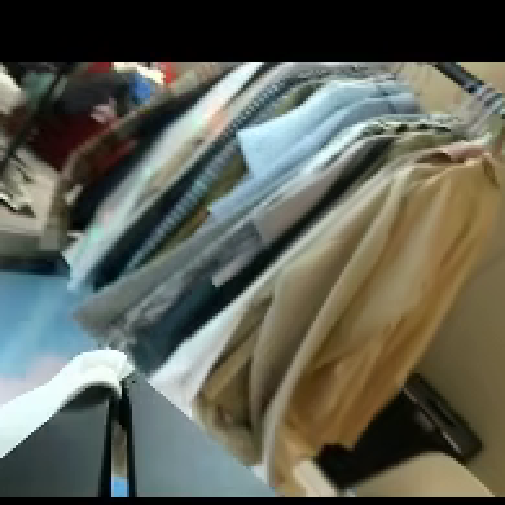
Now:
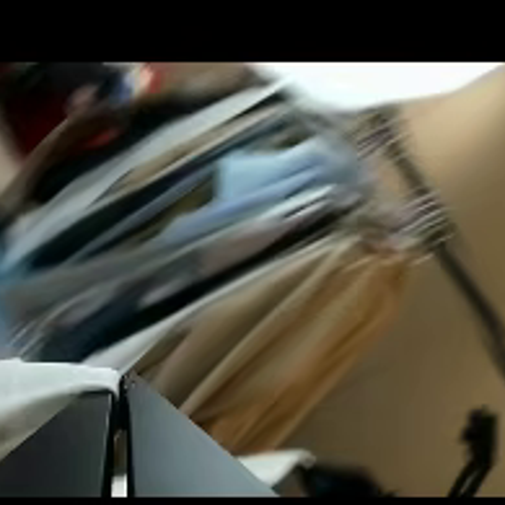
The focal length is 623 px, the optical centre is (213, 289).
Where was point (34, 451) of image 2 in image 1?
on the gripper
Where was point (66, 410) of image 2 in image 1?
on the gripper
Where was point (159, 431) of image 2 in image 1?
on the gripper
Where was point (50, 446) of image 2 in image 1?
on the gripper
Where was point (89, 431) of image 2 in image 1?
on the gripper
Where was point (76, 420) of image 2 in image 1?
on the gripper
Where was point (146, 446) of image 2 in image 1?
on the gripper
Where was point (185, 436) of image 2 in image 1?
on the gripper
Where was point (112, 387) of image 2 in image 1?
on the gripper
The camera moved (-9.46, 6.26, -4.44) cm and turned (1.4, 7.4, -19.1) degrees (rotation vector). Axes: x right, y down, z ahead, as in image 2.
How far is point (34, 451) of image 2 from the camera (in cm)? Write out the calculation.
Same point in image 1: it moves with the camera, so can't triangulate
Depth ≈ 11.2 cm
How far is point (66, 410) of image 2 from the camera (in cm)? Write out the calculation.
Same point in image 1: it moves with the camera, so can't triangulate
Depth ≈ 13.3 cm
